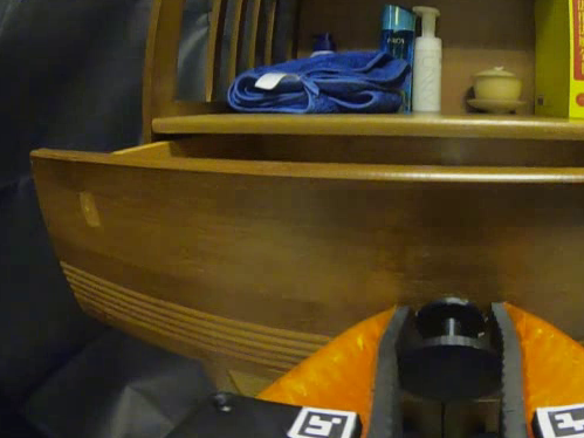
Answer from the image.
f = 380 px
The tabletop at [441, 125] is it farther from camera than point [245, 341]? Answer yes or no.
yes

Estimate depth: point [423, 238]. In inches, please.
It's 5.7 inches away.

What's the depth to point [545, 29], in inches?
It's 16.2 inches away.

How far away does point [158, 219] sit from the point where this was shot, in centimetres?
Somewhere near 19.7 centimetres.

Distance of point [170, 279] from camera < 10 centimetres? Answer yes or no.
no

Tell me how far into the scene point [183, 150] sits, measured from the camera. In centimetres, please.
Close to 35.5 centimetres.

